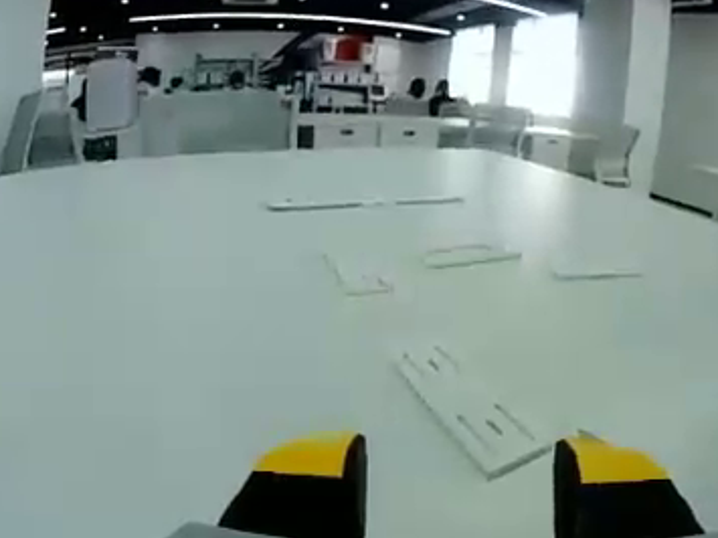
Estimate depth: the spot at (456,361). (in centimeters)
26.2

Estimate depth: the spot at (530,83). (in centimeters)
520.3

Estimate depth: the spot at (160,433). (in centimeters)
19.5

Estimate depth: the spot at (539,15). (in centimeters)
482.0

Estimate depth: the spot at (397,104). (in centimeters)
447.8

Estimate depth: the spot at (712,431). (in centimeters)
16.8

